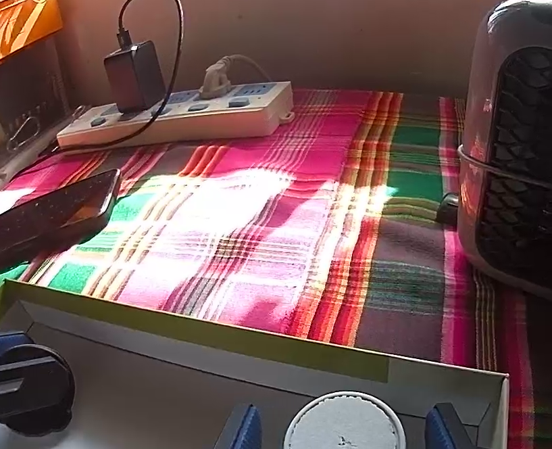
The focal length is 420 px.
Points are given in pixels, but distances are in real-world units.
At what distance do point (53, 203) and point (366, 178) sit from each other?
24.4cm

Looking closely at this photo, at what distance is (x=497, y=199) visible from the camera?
150 millimetres

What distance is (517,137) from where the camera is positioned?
0.438 feet

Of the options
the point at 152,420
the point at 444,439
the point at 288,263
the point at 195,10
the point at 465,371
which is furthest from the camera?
the point at 195,10

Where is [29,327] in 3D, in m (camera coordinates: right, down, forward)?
(-0.145, 0.051, 0.206)

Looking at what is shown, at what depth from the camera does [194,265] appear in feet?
0.734

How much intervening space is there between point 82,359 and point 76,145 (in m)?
0.303

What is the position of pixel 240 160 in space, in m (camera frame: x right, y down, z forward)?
(-0.027, -0.049, 0.315)

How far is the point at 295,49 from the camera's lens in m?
0.458

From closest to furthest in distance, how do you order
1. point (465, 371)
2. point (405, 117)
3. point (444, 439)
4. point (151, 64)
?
point (444, 439) < point (465, 371) < point (405, 117) < point (151, 64)

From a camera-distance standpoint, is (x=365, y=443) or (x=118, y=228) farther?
(x=118, y=228)

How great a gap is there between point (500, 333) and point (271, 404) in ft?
0.335

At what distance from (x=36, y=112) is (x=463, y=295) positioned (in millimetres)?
597

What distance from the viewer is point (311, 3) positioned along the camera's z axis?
0.422m

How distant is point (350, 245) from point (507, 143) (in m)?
0.101

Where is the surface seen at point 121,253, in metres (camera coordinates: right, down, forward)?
(-0.095, 0.015, 0.245)

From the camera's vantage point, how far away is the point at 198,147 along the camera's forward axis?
348 mm

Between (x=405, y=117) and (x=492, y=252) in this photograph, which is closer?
(x=492, y=252)

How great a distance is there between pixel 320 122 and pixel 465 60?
188 millimetres

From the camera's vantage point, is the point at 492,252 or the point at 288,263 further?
the point at 288,263

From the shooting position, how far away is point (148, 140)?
382 millimetres

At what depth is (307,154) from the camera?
12.20 inches

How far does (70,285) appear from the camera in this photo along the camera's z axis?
0.232 m
